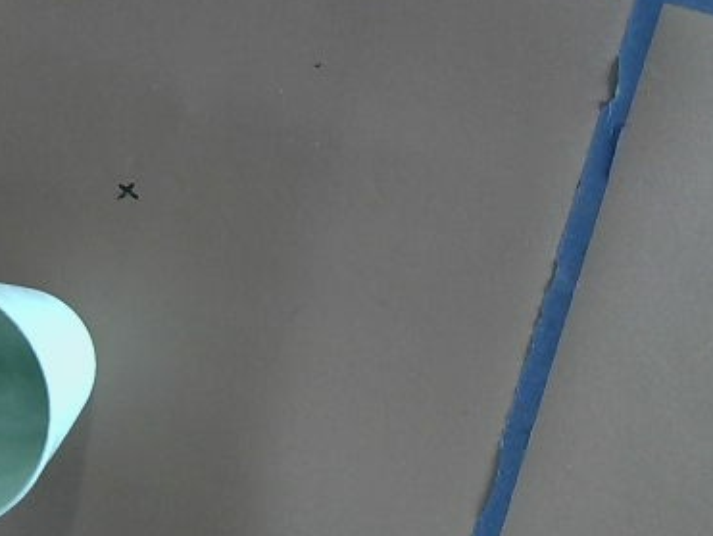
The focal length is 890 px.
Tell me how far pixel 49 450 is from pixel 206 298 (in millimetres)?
92

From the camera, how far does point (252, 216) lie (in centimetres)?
32.8

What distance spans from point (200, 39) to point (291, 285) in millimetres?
97

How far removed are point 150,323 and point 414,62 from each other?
13.7 centimetres

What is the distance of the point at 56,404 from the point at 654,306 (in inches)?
8.38

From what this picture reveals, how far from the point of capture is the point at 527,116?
12.94 inches

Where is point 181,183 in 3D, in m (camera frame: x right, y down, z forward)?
(-0.065, -0.031, 0.327)

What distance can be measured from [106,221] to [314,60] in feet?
0.320

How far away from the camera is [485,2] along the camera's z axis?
0.326 meters

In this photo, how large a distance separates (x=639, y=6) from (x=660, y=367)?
13.1cm

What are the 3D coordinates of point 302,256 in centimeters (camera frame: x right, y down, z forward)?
(-2.0, -0.4, 32.9)

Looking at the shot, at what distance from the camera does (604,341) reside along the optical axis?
1.092 feet

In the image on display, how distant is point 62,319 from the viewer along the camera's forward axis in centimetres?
30.2

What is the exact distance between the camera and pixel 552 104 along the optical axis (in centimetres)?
32.9

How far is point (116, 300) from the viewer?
0.328 m

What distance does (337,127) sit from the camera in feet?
1.074

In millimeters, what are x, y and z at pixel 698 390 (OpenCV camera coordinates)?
(125, 45, 334)

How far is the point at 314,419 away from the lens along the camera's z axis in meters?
0.332
